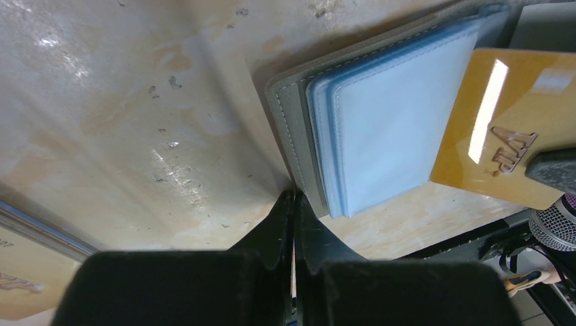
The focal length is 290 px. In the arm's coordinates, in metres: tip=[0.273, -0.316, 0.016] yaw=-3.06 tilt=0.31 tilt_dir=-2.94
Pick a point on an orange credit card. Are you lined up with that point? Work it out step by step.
Orange credit card: at (513, 121)
Spot straight below the gripper: (290, 196)
Gap right in the image ~ 0.082 m
Gap up in the image ~ 0.050 m
Image right, in the arm's axes = (cos(yaw), sin(yaw)) = (cos(-3.06), sin(-3.06)) = (-0.997, -0.082)
Image up, in the arm's axes = (-sin(yaw), cos(yaw)) = (0.082, -0.997)
Move = gap right * image right + gap up * image up = 0.082 * (-0.997, -0.082) + 0.050 * (0.082, -0.997) = (-0.078, -0.057) m
Goal = tip + move = (0.273, -0.316) + (-0.078, -0.057) = (0.195, -0.373) m
Distance to move = sqrt((-0.078)**2 + (-0.057)**2) = 0.097 m
Lined up (within 0.02 m)? 0.097 >= 0.02, so no
